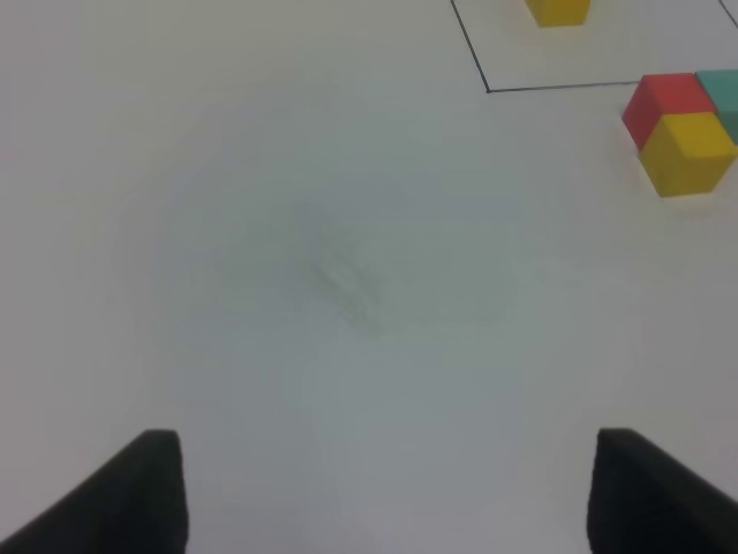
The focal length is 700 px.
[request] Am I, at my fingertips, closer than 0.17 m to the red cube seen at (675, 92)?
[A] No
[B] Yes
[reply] [A]
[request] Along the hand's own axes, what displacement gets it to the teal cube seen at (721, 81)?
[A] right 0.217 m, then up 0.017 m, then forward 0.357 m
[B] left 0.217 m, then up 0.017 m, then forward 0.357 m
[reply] [A]
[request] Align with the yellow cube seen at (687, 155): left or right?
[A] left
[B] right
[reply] [B]
